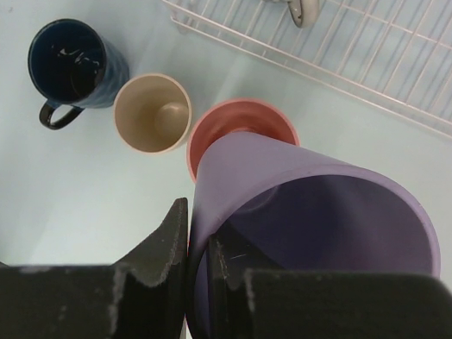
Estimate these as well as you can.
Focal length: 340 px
Does the navy mug have a width above 43 millimetres? True or false?
=> True
Tell me whether the navy mug is left or right of the rack at <388, 42> in the image.
=> left
